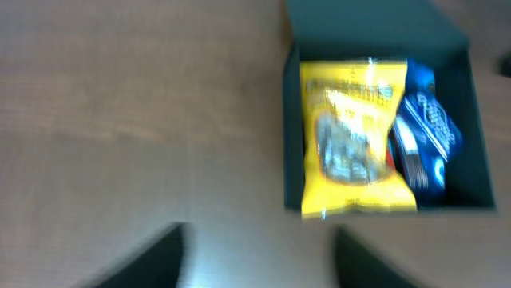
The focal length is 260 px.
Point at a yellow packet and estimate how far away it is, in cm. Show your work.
Position in the image: (352, 89)
Opposite edges: (355, 61), (358, 209)
Apparent span = √((358 - 355)² + (209 - 61)²) = 148 px
Physical span ≈ 15.5 cm
Distance = focal length × physical span / apparent span = 260 × 15.5 / 148 = 27.2 cm
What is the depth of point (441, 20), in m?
0.307
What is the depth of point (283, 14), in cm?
37.1
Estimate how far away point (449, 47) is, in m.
0.287
